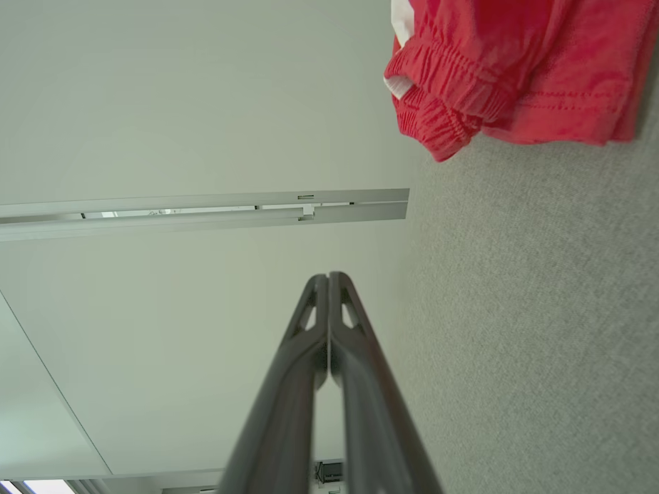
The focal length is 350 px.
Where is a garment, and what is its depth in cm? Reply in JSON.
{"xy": [520, 70], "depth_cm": 13.6}
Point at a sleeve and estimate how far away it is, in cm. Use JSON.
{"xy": [470, 55], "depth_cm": 13.1}
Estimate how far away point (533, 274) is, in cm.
18.9
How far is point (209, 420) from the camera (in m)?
1.182
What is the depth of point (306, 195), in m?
0.777
